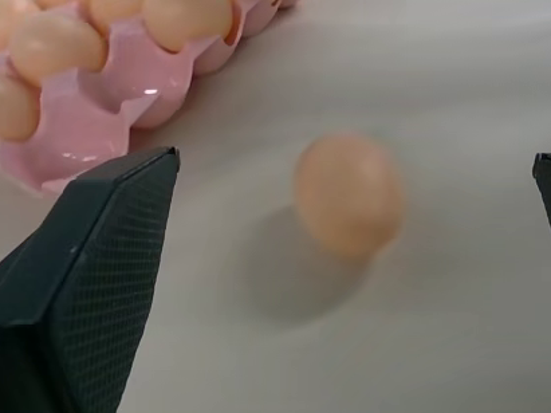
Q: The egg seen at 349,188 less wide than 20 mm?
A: No
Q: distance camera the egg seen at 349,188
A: 170 mm
